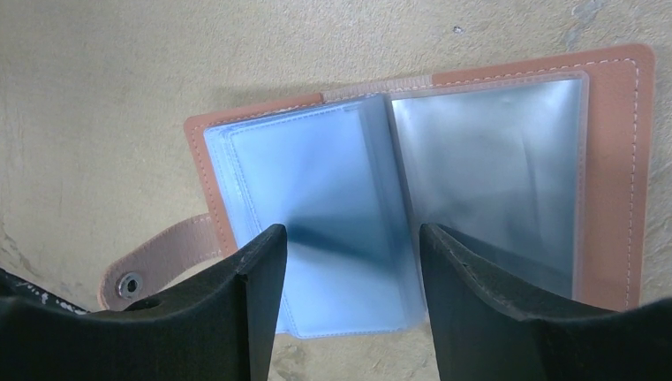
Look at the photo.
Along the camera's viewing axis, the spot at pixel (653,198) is 0.115 metres out.
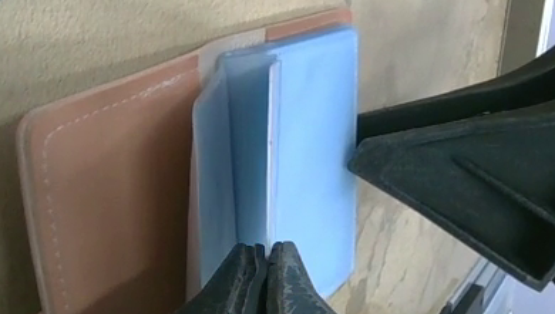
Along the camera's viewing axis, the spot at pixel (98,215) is 0.141 metres out.
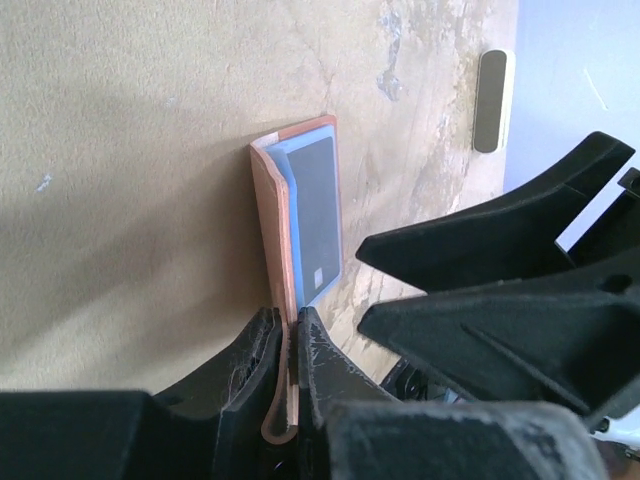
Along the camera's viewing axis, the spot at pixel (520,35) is 0.562 metres out.
